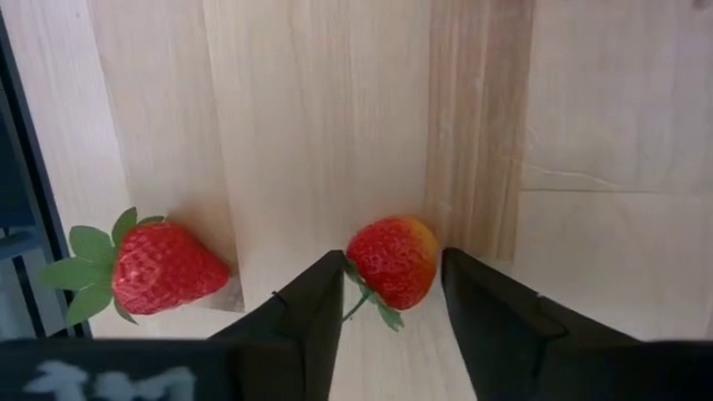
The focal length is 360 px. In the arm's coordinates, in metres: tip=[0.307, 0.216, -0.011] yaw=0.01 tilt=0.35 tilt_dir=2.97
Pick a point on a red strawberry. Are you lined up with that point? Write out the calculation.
Red strawberry: at (169, 272)
Where the gripper would land: (393, 263)
Error right in the picture ≈ -0.064 m
Error up in the picture ≈ -0.003 m
Picture right, in the arm's axes = (cos(yaw), sin(yaw)) = (cos(0.01), sin(0.01)) = (1.000, 0.010)
Picture up, in the arm's axes = (-sin(yaw), cos(yaw)) = (-0.010, 1.000)
Move = error right · picture right + error up · picture up = -0.064 · (1.000, 0.010) + (-0.003) · (-0.010, 1.000) = (-0.064, -0.004) m
New position = tip + move = (0.307, 0.216) + (-0.064, -0.004) = (0.243, 0.212) m
Distance to move = √((-0.064)² + (-0.004)²) = 0.064 m
Lined up (within 0.02 m)? 0.064 ≥ 0.02, so no
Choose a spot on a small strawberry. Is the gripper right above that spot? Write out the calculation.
Small strawberry: at (147, 267)
Where the gripper would land: (393, 263)
Error right in the picture ≈ -0.068 m
Error up in the picture ≈ 0.000 m
Picture right, in the arm's axes = (cos(yaw), sin(yaw)) = (cos(0.01), sin(0.01)) = (1.000, 0.010)
Picture up, in the arm's axes = (-sin(yaw), cos(yaw)) = (-0.010, 1.000)
Move = error right · picture right + error up · picture up = -0.068 · (1.000, 0.010) + 0.000 · (-0.010, 1.000) = (-0.068, -0.001) m
New position = tip + move = (0.307, 0.216) + (-0.068, -0.001) = (0.239, 0.215) m
Distance to move = √((-0.068)² + (-0.001)²) = 0.068 m
Lined up (within 0.02 m)? 0.068 ≥ 0.02, so no
